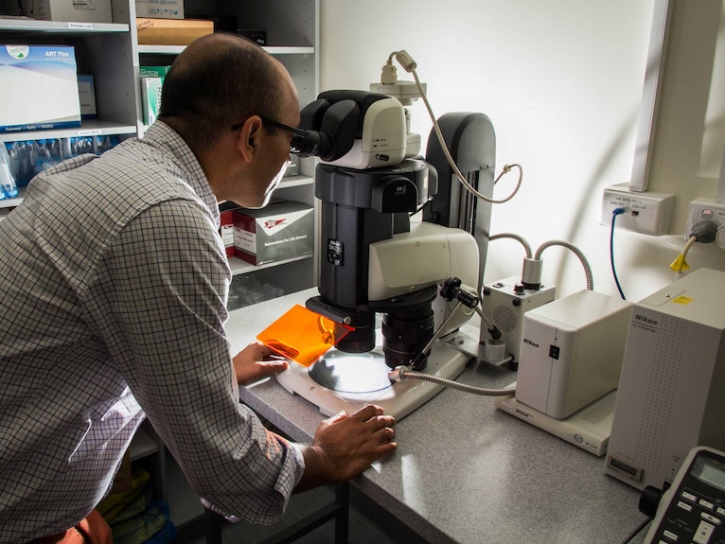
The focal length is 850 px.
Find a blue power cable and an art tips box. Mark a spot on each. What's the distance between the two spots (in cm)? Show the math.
Blue power cable: pixel (611, 249), depth ~ 173.7 cm
Art tips box: pixel (4, 87), depth ~ 195.0 cm
Gap in the image plane ~ 136.7 cm
Depth gap = 195.0 - 173.7 = 21.3 cm
Total distance = sqrt(gap in the image plane**2 + depth gap**2) = sqrt(136.7**2 + 21.3**2) = 138.3 cm
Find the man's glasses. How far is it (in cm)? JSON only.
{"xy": [295, 132], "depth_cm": 142.5}
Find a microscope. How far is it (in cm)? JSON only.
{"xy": [390, 246], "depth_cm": 150.3}
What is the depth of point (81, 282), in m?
1.227
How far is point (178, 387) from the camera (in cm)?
124.8
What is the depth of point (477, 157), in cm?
172.0
